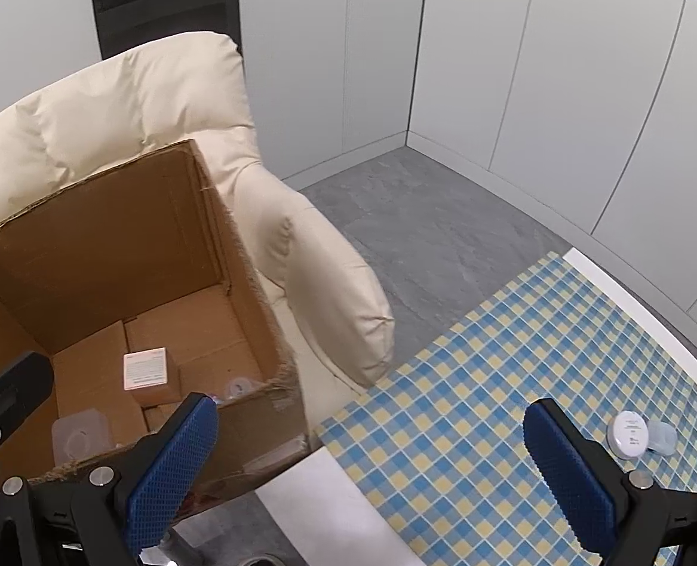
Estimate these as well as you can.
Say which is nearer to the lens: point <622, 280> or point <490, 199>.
point <622, 280>
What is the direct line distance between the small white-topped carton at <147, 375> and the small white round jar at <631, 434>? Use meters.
approximately 0.515m
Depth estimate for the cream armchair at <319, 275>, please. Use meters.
approximately 0.378m
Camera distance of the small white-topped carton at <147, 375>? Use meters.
approximately 0.328m
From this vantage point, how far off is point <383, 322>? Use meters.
approximately 0.353m
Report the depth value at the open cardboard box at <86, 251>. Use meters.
approximately 0.330m
